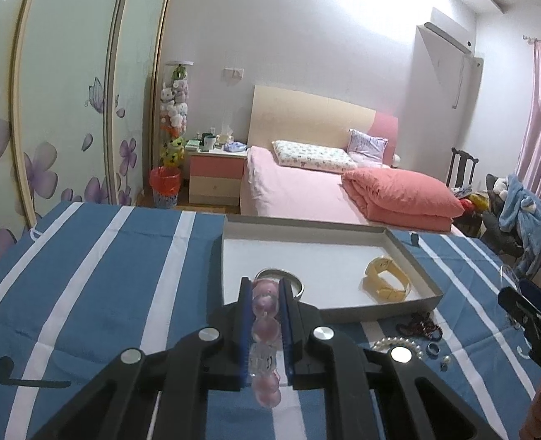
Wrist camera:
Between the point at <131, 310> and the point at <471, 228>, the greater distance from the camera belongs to the point at <471, 228>.
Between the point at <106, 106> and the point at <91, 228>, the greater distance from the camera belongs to the point at <106, 106>.
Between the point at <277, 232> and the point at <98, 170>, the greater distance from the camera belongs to the point at <98, 170>.
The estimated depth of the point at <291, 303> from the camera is 4 inches.
